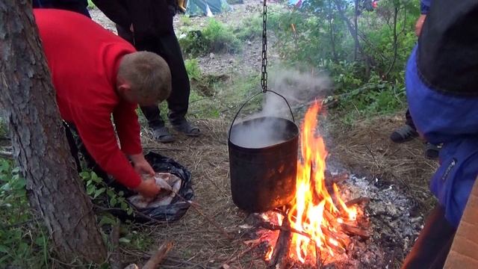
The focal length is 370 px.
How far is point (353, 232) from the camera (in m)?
2.74
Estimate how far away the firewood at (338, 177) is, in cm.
330.5
